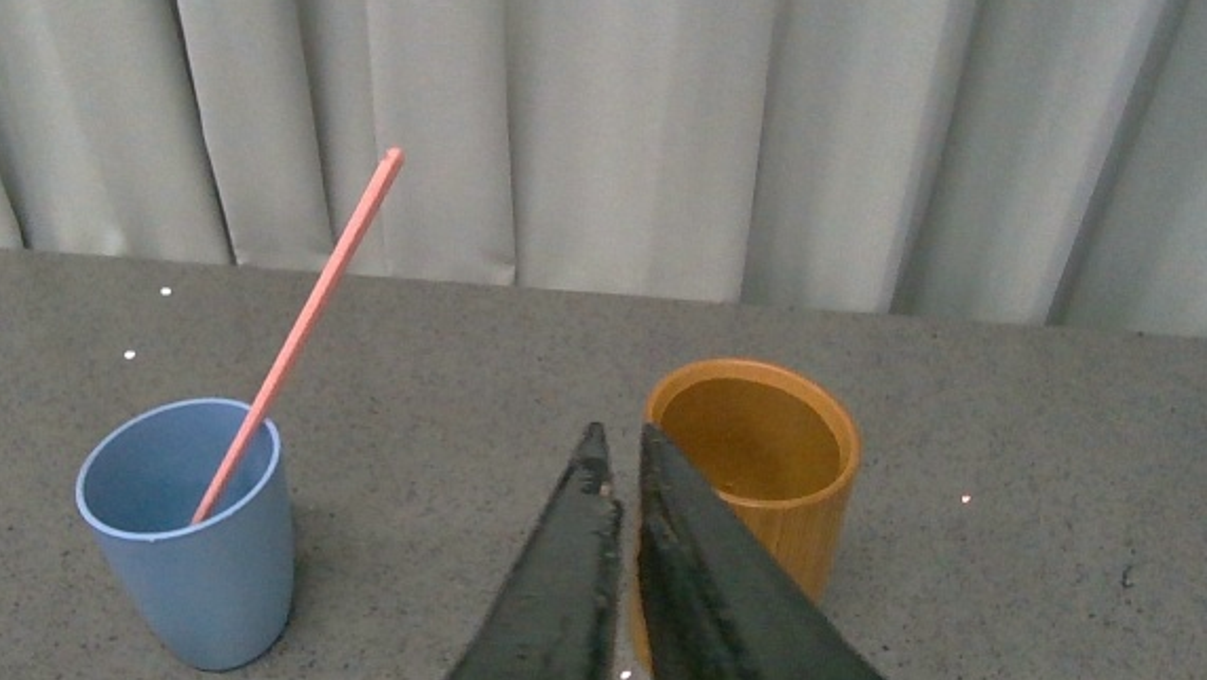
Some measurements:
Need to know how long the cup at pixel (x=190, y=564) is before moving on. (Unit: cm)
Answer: I'd put the cup at pixel (x=190, y=564) at 11.9 centimeters.
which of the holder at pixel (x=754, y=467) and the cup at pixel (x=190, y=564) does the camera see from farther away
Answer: The holder, by depth.
